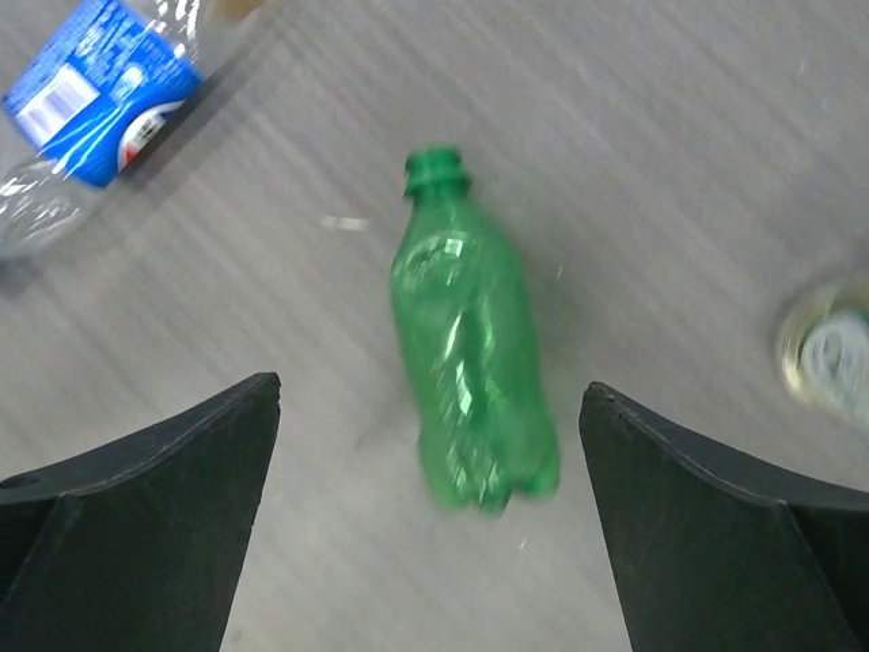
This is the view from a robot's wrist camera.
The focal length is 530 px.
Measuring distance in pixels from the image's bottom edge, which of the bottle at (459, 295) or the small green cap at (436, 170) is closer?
the bottle
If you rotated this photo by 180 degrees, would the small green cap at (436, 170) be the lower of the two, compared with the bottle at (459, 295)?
yes
